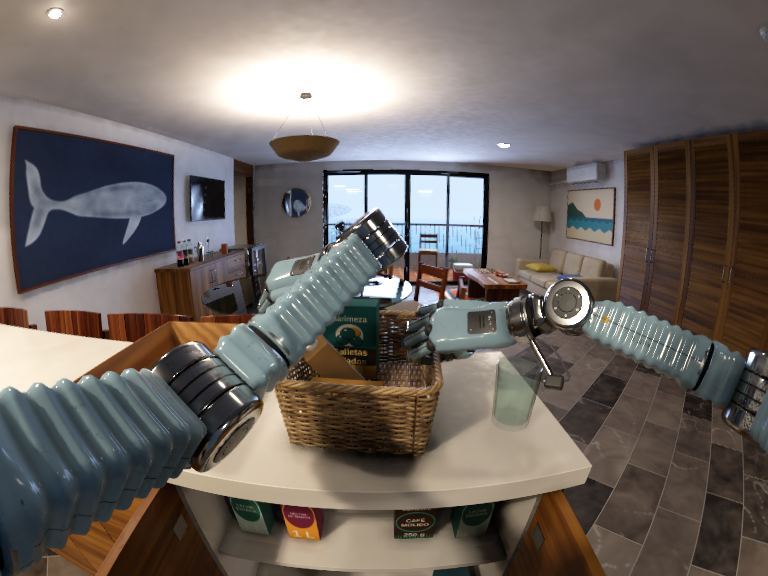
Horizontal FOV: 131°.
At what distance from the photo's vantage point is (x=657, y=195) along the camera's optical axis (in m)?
2.505

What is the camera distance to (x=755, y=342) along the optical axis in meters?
1.368

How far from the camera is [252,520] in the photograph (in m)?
0.557

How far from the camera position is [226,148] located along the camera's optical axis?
3899 millimetres

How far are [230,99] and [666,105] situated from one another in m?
3.307

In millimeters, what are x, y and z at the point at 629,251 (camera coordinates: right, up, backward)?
(2738, 407, -3046)

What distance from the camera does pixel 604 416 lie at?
1.915m

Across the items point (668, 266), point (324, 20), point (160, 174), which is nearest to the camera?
point (324, 20)

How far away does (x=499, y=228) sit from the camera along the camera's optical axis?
591.1 centimetres

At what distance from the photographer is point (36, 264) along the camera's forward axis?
136.2cm

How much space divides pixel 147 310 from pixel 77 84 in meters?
2.211

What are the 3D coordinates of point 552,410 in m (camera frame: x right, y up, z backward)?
(1.202, -0.874, -2.086)

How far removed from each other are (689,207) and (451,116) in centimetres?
242.3

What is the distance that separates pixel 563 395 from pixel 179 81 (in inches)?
140.06

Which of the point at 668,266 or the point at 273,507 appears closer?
the point at 273,507

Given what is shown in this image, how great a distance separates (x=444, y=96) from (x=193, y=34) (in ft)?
6.104

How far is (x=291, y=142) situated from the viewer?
2.113 metres

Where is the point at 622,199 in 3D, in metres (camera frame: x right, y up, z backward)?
(3.250, 1.206, -3.675)

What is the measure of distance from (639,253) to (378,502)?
3762 mm

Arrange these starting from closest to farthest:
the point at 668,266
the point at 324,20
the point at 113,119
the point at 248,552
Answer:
the point at 248,552
the point at 324,20
the point at 113,119
the point at 668,266

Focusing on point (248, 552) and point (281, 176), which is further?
point (281, 176)

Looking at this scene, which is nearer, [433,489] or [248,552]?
[433,489]

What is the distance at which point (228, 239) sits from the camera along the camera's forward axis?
471.2cm
